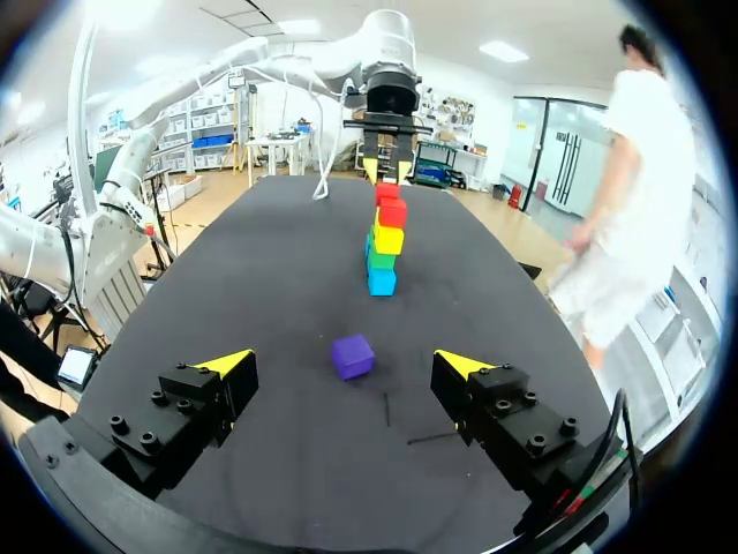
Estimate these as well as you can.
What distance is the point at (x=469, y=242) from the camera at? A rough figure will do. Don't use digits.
fifty centimetres
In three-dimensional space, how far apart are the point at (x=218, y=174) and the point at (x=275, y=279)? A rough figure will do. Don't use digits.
four hundred fifty-four centimetres
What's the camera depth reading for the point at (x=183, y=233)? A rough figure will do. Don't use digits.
one hundred ninety-eight centimetres
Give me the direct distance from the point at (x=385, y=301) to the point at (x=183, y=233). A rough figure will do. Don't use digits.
two hundred forty-two centimetres
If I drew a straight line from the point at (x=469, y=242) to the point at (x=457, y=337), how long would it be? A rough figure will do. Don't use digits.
thirty centimetres
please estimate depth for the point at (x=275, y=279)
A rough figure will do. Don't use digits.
thirty-three centimetres
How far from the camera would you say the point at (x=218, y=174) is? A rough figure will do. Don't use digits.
three hundred seventy-eight centimetres
